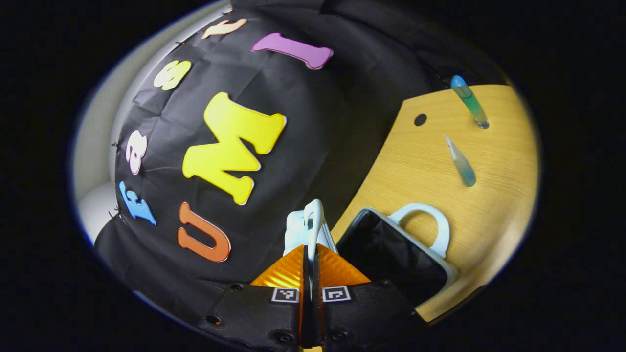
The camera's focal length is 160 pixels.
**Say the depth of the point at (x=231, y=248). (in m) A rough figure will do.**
0.50 meters.

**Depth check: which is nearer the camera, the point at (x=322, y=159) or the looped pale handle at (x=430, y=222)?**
The looped pale handle at (x=430, y=222).

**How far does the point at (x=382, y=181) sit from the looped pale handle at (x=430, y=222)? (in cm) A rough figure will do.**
23 centimeters.

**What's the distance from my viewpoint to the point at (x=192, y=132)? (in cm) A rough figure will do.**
40 centimeters.

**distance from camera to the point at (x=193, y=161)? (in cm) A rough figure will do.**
42 centimeters.

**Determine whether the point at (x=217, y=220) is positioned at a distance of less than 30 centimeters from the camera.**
No.

